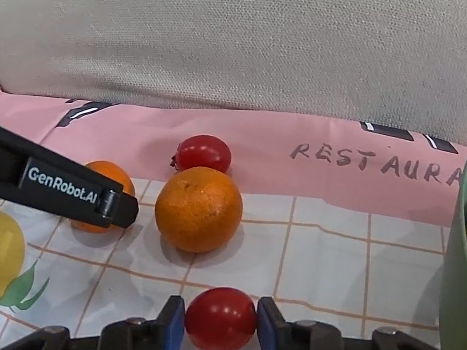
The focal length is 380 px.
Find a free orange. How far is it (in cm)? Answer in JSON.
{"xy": [198, 209], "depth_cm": 18.7}
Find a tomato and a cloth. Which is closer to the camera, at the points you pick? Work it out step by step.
Tomato: at (203, 153), depth ≈ 23.3 cm
Cloth: at (327, 240), depth ≈ 20.4 cm
Compare the depths: 20.4 < 23.3
Closer to the camera: cloth
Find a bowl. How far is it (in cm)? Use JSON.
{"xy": [462, 280], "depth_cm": 11.2}
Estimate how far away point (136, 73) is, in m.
0.340
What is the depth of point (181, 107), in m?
0.345
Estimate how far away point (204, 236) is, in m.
0.191
